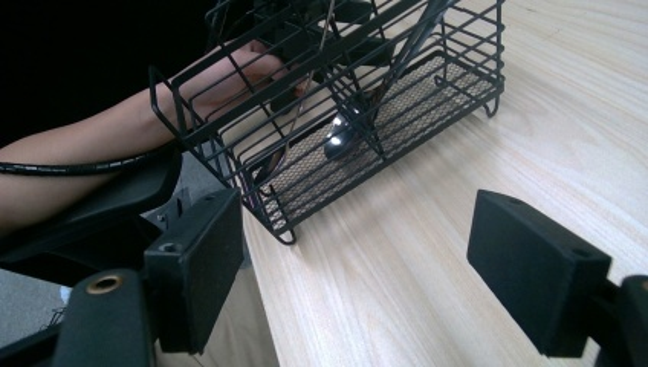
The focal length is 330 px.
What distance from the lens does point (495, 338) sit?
180mm

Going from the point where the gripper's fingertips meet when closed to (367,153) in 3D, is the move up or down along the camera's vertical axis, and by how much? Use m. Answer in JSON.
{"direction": "up", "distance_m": 0.035}

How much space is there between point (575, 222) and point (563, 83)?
12.4cm

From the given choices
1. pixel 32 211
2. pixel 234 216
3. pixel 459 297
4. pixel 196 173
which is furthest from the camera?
pixel 196 173

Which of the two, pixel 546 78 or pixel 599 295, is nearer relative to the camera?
pixel 599 295

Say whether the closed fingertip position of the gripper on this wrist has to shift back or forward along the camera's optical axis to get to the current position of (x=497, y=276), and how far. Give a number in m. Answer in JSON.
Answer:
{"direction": "back", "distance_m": 0.026}

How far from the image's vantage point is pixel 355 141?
0.26m

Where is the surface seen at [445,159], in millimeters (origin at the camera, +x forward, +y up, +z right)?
(259, 19, 96)

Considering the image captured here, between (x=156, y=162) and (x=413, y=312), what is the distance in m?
0.29

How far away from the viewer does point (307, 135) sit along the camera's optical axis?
31.1 centimetres

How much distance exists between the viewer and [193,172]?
61.11 inches

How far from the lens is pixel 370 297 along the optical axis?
22.0 cm

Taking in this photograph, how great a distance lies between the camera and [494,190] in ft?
0.75

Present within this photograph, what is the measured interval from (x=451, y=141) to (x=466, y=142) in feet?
0.04

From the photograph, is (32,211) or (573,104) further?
(32,211)

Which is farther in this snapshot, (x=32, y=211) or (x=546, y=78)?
(x=32, y=211)

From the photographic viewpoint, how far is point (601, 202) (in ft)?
0.65

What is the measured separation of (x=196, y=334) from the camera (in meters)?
0.07

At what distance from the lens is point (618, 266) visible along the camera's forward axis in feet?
0.58

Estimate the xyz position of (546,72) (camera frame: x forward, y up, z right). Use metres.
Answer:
(0.270, 0.092, 0.183)

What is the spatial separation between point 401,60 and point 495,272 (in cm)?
16.9

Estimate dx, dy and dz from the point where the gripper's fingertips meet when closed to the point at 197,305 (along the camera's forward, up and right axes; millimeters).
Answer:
(-43, -17, -35)

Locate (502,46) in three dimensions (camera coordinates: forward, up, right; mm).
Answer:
(219, 92, 119)

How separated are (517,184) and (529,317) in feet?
0.58

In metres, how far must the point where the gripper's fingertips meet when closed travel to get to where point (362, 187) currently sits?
0.16

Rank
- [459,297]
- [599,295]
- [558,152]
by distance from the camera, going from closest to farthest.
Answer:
[599,295], [459,297], [558,152]
